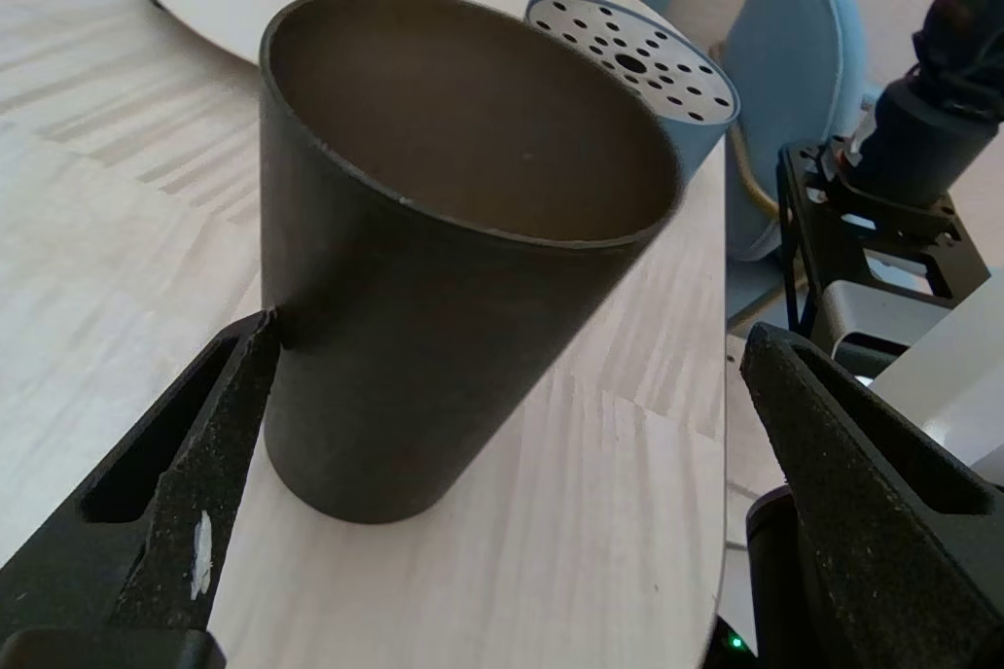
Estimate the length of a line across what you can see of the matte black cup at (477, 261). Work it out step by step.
Physical size ≈ 7.3 cm
Opposite edges: (263, 261), (633, 261)
Size in pixels = 633 - 263 = 370 px
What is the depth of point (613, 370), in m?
0.257
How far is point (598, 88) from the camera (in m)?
0.142
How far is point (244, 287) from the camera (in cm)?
23.8
